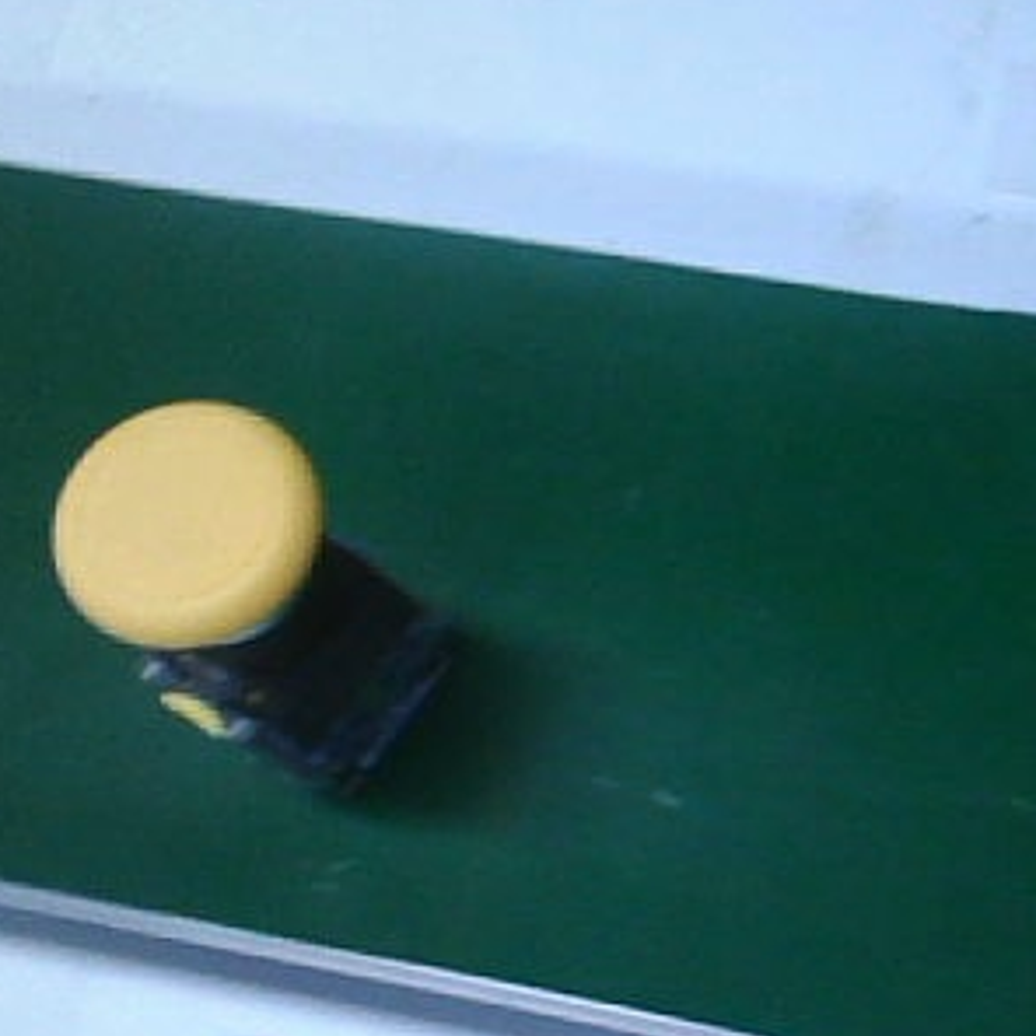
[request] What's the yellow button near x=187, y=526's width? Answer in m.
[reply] 0.037 m.
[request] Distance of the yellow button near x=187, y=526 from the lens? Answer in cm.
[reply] 24.0 cm.
